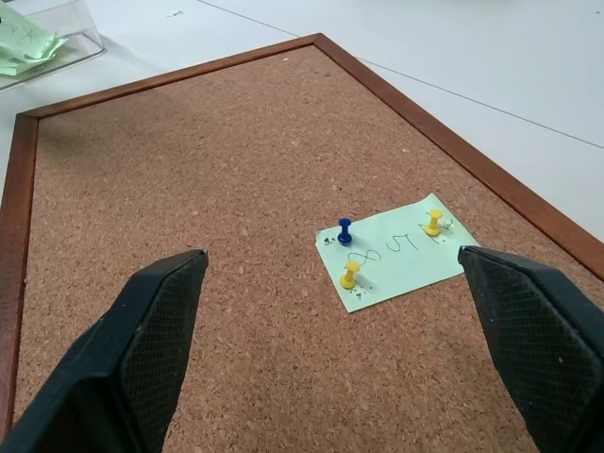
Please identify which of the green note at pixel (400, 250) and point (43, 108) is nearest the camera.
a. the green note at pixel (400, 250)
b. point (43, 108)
a. the green note at pixel (400, 250)
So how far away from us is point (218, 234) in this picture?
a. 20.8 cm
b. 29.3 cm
a. 20.8 cm
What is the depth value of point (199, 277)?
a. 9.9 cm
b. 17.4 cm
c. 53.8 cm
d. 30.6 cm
a. 9.9 cm
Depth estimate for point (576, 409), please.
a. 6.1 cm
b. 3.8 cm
a. 6.1 cm
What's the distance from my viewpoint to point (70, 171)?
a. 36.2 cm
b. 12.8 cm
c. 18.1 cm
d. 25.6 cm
d. 25.6 cm
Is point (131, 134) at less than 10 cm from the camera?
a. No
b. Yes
a. No
